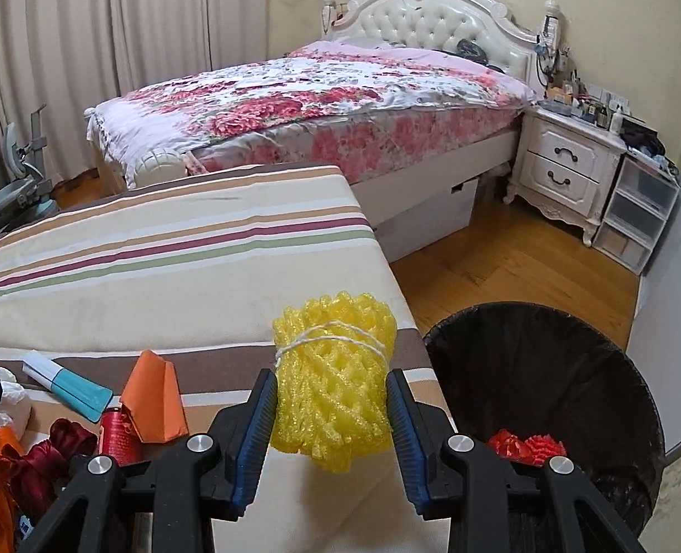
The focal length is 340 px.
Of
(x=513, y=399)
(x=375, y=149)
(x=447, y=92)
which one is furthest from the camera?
(x=447, y=92)

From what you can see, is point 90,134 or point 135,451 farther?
point 90,134

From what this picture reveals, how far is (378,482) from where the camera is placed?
13.5 centimetres

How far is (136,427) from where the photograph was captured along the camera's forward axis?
0.124m

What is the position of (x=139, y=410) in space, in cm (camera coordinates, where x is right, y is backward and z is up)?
(-9.4, -13.1, -6.2)

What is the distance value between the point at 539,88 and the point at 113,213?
2042 mm

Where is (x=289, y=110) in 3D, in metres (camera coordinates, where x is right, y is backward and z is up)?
(-0.108, -0.677, 0.360)

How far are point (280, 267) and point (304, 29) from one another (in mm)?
3243

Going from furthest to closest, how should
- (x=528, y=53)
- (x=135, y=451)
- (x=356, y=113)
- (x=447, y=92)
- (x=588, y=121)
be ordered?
(x=528, y=53), (x=588, y=121), (x=447, y=92), (x=356, y=113), (x=135, y=451)

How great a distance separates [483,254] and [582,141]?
0.760 m

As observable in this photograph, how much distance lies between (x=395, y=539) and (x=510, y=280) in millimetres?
1251

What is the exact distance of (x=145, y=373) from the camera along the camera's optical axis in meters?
0.152

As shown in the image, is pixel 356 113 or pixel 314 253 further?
pixel 356 113

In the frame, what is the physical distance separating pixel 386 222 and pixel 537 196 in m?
0.970

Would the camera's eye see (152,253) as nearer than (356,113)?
Yes

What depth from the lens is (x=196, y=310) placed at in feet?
0.715

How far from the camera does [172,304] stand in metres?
0.221

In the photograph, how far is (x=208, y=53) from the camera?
91.04 inches

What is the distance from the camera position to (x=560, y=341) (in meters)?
0.308

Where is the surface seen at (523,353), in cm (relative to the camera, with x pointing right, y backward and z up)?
(19.6, -32.3, -8.0)

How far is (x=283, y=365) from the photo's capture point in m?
0.121

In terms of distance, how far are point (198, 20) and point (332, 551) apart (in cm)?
319.6

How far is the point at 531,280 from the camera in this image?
120.0 cm
